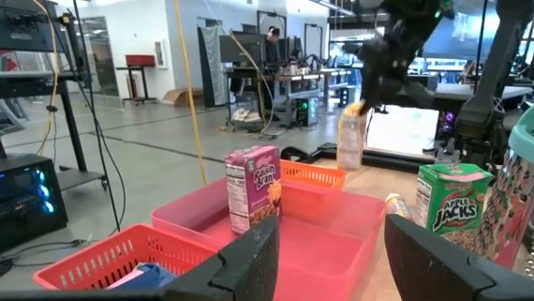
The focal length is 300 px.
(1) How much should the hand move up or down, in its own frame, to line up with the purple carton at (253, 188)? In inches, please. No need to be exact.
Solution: 4 inches down.
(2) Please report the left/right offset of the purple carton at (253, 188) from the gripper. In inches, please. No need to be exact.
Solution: 3 inches left.
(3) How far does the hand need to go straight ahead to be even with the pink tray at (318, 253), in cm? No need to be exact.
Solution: 25 centimetres.
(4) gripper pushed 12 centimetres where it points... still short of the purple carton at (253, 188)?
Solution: Yes.
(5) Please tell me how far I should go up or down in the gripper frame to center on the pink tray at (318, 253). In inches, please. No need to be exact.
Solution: 7 inches down.
